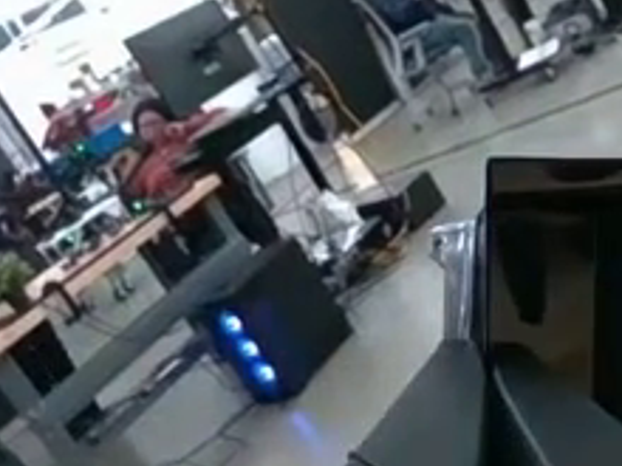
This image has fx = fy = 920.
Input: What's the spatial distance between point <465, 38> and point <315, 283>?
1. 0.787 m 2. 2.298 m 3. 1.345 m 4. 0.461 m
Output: 2.
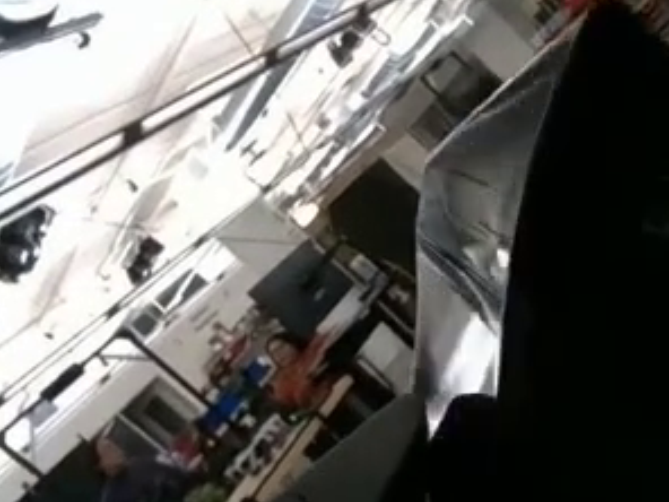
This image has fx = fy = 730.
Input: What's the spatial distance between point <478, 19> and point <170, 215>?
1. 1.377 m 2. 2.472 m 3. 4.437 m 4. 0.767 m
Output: 2.
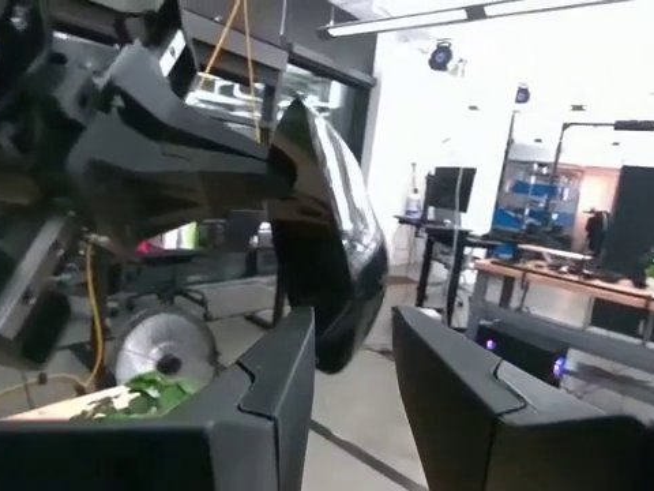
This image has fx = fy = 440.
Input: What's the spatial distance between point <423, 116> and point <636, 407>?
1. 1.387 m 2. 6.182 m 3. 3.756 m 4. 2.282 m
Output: 3.
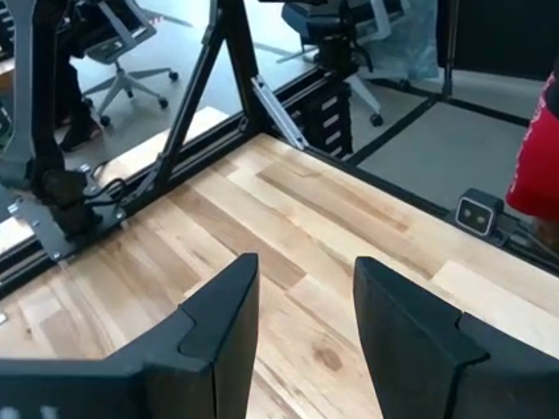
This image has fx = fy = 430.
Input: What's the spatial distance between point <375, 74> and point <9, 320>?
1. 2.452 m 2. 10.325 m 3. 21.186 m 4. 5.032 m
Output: 1.
